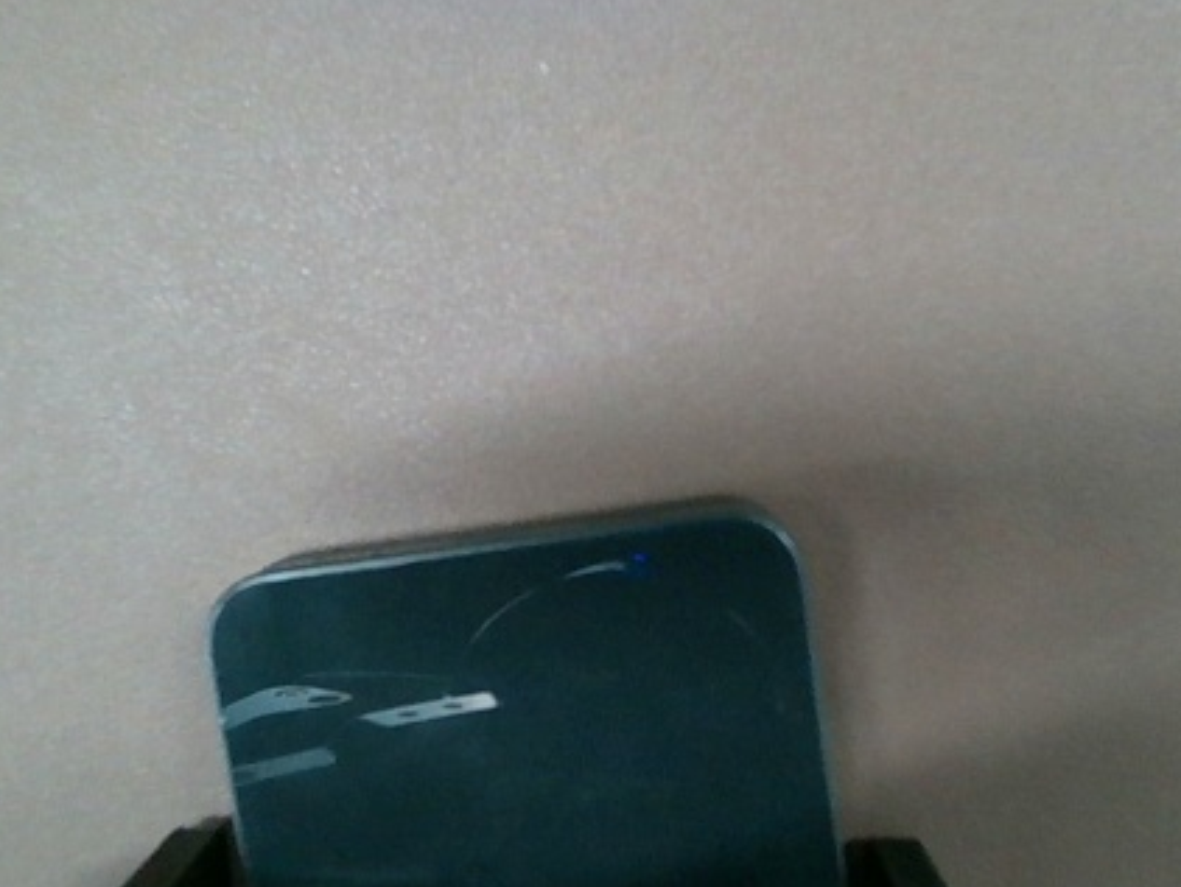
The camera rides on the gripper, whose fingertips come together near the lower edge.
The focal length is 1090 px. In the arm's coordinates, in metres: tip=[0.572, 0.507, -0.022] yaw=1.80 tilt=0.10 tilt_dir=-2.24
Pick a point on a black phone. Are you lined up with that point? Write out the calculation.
Black phone: pixel (521, 773)
Where the gripper would land: (554, 862)
Offset right in the image ≈ 0.000 m
Offset up in the image ≈ 0.025 m
Image right, in the arm's axes = (cos(yaw), sin(yaw)) = (cos(1.80), sin(1.80)) = (-0.227, 0.974)
Image up, in the arm's axes = (-sin(yaw), cos(yaw)) = (-0.974, -0.227)
Move = offset right * image right + offset up * image up = 0.000 * (-0.227, 0.974) + 0.025 * (-0.974, -0.227) = (-0.024, -0.006) m
New position = tip + move = (0.572, 0.507) + (-0.024, -0.006) = (0.548, 0.501) m
Distance to move = sqrt((-0.024)^2 + (-0.006)^2) = 0.025 m
Lined up (within 0.02 m)? 0.025 >= 0.02, so no
